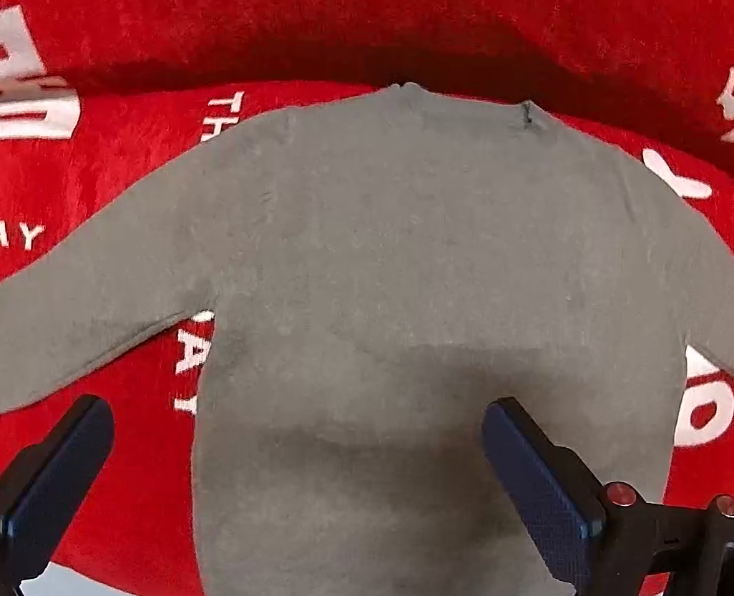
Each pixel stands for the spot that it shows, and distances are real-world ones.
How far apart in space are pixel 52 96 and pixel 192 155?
0.225m

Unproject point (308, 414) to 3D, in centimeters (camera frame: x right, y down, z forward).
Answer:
(-4.2, 8.9, 32.5)

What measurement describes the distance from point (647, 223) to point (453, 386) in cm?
26.8

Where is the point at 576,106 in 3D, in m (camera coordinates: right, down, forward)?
(0.224, -0.189, 0.390)

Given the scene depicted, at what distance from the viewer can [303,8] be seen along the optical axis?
29.8 cm

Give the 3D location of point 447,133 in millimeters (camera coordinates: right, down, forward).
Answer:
(78, -150, 385)

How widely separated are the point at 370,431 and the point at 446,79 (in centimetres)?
31.9

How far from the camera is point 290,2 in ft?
0.961

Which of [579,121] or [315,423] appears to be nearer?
[315,423]

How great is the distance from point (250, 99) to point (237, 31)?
82 mm

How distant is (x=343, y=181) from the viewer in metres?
0.366

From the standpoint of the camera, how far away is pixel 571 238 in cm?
37.6

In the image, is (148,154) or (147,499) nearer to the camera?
(147,499)

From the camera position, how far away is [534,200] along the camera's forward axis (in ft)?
1.244

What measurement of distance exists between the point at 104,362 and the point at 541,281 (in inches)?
14.98

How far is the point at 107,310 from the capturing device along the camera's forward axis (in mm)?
334

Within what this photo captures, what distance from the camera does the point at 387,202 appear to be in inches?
14.39

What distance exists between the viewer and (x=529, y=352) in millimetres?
350

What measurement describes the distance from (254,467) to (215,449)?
0.108 ft

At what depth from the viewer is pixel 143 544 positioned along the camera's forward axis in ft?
0.994
